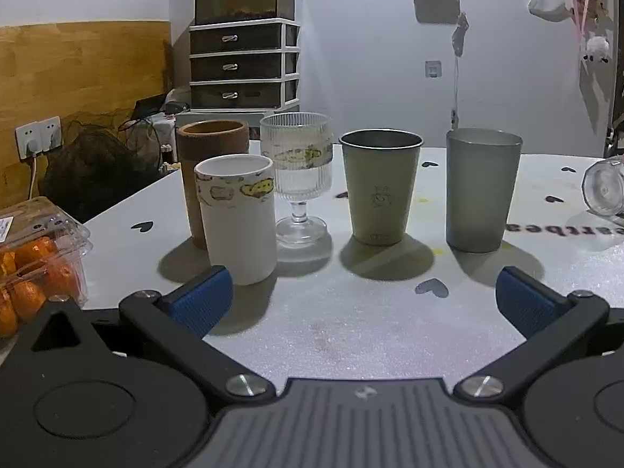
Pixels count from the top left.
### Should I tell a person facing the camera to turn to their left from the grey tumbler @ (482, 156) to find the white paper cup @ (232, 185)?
no

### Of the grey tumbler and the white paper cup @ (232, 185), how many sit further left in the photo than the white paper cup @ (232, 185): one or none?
none

